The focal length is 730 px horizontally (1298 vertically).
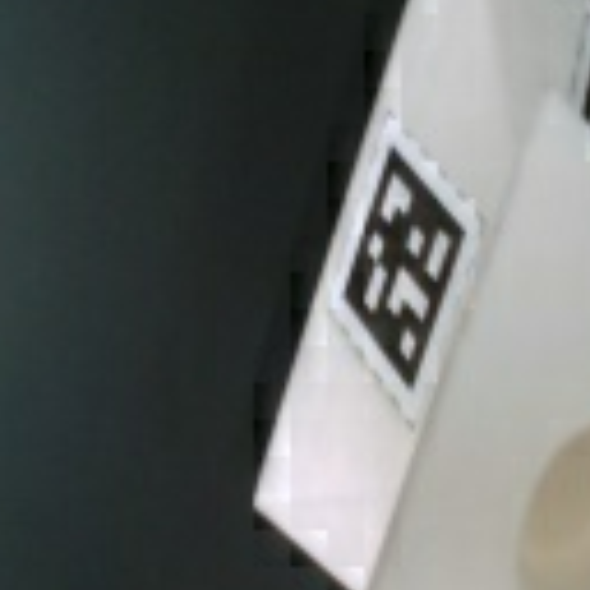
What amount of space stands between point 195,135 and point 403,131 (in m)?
0.045

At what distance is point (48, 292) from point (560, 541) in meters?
0.112

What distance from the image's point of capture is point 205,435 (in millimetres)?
168

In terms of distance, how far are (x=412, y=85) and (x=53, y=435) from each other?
9.3cm

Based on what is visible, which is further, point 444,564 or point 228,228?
point 228,228

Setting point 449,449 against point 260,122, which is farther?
point 260,122

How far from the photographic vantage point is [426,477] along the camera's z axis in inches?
3.93

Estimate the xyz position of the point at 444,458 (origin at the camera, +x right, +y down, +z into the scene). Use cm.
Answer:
(2.1, 1.3, 9.9)

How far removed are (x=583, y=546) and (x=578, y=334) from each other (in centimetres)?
3.9

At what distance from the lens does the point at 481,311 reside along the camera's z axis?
0.096 m

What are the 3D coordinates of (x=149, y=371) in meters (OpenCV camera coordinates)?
(-0.032, 0.010, 0.168)

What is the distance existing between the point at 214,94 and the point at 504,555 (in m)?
0.087

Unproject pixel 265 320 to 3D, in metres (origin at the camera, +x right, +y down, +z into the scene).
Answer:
(-0.007, 0.003, 0.164)

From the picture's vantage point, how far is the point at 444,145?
0.140 meters

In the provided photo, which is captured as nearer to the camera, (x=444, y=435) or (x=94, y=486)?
(x=444, y=435)

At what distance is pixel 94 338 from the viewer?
0.551 ft

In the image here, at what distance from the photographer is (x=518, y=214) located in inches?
3.69

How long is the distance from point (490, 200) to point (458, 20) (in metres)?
0.020

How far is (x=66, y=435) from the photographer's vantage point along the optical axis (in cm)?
17.1

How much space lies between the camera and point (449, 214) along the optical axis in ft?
0.454

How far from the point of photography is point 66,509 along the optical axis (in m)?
0.174
